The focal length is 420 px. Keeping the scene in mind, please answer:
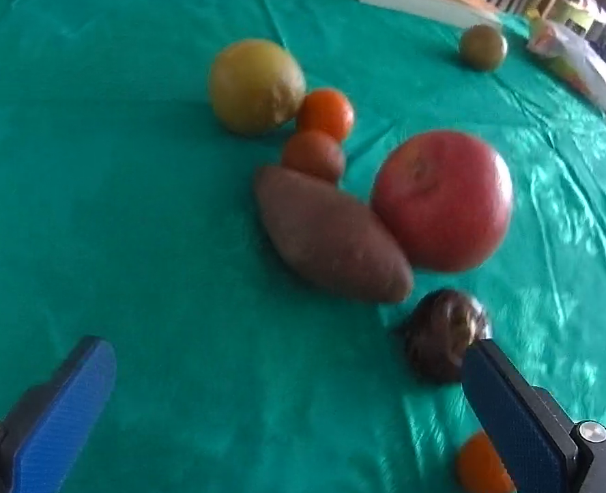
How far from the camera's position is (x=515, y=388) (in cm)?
8.6

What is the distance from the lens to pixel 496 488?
0.442ft

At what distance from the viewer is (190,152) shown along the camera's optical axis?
208mm

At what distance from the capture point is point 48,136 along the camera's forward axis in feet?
0.616

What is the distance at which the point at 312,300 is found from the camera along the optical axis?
0.596ft

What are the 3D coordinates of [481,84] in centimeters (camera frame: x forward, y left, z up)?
(35.6, -17.2, 15.2)

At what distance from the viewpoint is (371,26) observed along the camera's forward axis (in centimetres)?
35.7

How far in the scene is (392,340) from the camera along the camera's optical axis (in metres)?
0.182

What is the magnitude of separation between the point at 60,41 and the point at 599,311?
1.357 ft

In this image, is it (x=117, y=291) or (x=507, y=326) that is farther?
(x=507, y=326)

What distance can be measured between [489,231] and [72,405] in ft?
0.545

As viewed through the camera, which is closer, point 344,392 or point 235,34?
point 344,392

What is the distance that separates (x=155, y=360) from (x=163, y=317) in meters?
0.018

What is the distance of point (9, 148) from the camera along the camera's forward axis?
17.6 centimetres

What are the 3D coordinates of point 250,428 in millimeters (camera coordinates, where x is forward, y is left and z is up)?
(144, 19, -67)

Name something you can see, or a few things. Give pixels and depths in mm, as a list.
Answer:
- brown sweet potato [333, 240]: 163 mm
- yellow-green citrus [256, 95]: 196 mm
- wrinkled dark fruit [445, 332]: 166 mm
- green tablecloth [53, 179]: 176 mm
- green-brown fruit [483, 46]: 345 mm
- red apple [442, 199]: 164 mm

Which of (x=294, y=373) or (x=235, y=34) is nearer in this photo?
(x=294, y=373)

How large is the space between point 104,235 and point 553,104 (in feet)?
1.520
